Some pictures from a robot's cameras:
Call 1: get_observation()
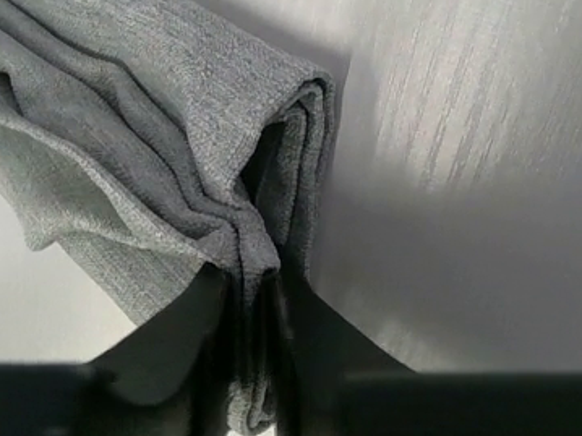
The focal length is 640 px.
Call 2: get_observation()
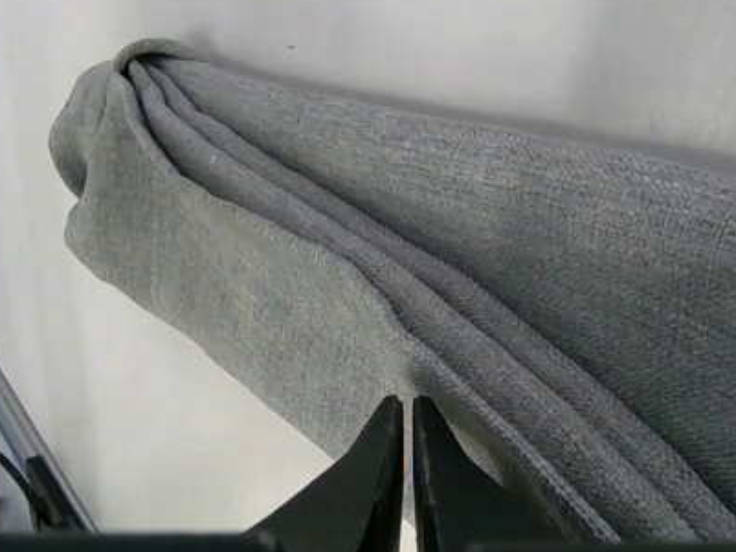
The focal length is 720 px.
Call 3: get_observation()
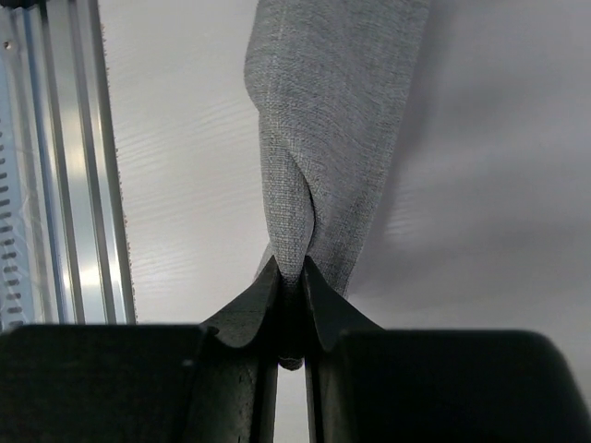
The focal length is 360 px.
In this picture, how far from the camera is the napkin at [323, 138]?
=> 0.145 meters
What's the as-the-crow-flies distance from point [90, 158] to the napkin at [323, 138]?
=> 0.202 meters
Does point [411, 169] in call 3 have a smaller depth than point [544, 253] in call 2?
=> nope
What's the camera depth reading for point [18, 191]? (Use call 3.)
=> 0.285 meters
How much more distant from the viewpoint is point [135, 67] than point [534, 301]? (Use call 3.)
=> 0.081 meters
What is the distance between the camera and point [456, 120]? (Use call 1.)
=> 0.113 meters
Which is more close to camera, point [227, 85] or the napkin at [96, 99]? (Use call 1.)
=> point [227, 85]
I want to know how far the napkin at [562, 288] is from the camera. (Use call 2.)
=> 0.127 meters
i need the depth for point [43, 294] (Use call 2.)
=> 0.467 meters
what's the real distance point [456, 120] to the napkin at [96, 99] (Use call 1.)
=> 0.099 meters
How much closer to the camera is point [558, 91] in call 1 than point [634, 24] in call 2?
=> 0.022 meters
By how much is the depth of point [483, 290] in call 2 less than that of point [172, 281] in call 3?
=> 0.099 meters
